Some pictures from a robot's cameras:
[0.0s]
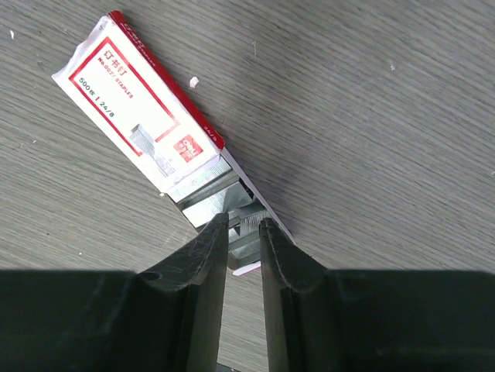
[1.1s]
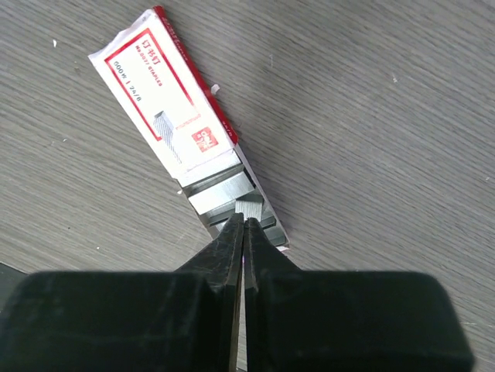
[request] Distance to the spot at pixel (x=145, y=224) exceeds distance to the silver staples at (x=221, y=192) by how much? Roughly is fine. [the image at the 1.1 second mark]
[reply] 1 inch
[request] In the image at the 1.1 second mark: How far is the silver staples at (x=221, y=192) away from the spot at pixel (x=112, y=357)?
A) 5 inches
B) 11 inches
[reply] A
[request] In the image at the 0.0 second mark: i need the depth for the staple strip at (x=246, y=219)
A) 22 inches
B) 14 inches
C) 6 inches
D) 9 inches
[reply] C
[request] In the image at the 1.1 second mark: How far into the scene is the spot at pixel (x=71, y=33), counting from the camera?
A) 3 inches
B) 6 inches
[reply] B
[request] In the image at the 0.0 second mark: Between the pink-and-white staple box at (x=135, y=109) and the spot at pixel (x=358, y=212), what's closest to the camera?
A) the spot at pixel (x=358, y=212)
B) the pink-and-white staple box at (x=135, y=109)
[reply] B
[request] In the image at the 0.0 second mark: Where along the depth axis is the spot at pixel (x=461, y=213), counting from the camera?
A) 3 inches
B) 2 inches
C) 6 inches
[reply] C
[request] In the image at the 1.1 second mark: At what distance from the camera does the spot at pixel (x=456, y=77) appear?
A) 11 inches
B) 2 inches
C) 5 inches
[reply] C
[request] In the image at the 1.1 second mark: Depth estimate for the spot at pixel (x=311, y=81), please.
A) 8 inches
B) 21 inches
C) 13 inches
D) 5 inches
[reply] D
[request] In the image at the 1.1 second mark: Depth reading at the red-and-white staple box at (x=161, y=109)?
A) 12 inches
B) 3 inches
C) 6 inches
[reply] C
